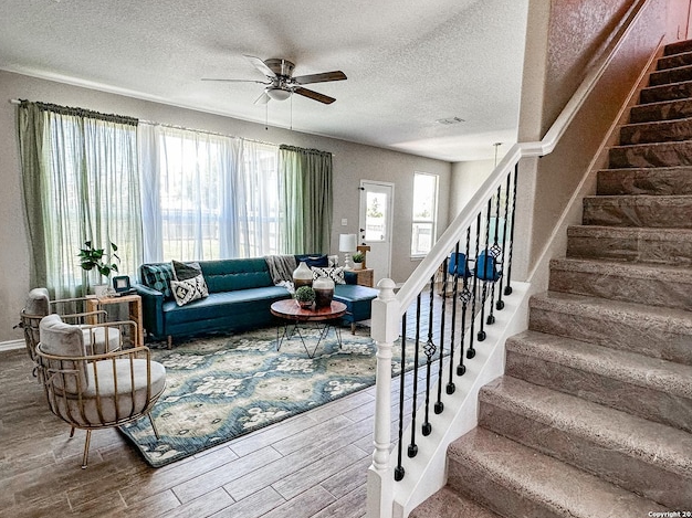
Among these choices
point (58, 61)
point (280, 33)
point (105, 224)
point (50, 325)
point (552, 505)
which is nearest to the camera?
point (552, 505)

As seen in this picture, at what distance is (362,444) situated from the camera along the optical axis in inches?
99.1

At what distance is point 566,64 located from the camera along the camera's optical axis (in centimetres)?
227

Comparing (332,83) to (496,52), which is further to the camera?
(332,83)

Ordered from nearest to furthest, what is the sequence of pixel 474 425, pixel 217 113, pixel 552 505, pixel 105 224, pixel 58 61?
1. pixel 552 505
2. pixel 474 425
3. pixel 58 61
4. pixel 105 224
5. pixel 217 113

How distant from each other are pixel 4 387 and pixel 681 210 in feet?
16.3

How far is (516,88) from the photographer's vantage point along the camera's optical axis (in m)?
4.07

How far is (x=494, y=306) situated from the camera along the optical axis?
7.04ft

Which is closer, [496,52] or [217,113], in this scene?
[496,52]

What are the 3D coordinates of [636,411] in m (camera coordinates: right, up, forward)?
(1.17, -0.62, 1.59)

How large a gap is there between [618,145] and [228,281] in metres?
4.43

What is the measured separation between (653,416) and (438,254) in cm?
105

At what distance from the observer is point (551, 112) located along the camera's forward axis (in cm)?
222

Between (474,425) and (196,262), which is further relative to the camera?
(196,262)

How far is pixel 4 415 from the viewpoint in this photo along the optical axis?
2.79 meters

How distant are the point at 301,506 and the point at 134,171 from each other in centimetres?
418

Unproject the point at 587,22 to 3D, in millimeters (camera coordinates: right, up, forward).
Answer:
(1465, 1434, 2393)

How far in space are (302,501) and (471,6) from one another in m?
3.11

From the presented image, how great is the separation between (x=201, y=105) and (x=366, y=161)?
3302 millimetres

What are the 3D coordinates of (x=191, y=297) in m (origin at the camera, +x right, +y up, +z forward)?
(-1.78, -0.45, 4.55)

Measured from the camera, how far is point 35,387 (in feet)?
10.8

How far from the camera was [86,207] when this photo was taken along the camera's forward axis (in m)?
4.35

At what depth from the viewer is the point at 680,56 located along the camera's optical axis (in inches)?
127
